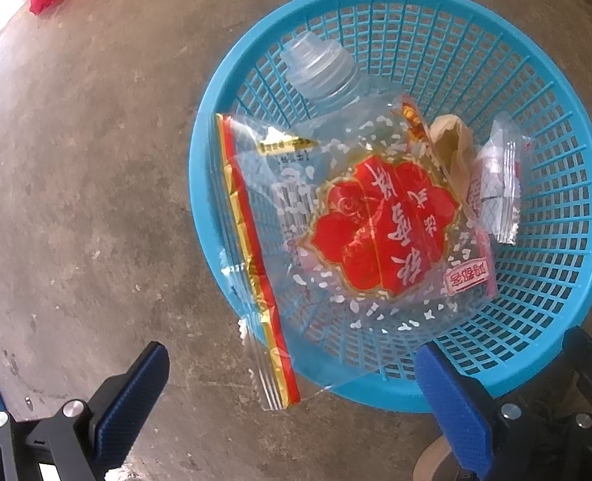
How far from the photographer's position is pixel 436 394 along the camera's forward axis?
0.272ft

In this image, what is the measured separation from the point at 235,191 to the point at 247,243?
0.079 ft

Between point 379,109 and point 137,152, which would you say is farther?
point 137,152

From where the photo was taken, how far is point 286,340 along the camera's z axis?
0.417 ft

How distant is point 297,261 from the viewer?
0.138 metres

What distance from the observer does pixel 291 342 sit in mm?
128

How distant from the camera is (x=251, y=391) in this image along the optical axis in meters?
0.359

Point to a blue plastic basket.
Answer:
(574, 246)

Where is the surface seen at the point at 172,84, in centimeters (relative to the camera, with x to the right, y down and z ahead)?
(-18.7, -24.4, 39.8)

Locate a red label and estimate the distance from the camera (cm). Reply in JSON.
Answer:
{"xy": [377, 226], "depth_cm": 12.7}

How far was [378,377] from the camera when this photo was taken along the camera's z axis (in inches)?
5.35

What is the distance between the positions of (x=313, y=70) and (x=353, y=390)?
0.566 feet

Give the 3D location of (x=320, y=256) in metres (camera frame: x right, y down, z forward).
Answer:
(0.011, 0.007, 0.139)

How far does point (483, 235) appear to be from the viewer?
5.75 inches

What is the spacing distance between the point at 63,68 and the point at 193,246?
552 mm

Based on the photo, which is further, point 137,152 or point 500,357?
point 137,152

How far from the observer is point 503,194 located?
0.471 ft

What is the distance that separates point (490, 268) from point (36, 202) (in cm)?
67.4

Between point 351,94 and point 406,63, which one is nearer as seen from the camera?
point 351,94

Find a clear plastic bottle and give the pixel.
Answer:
(322,68)
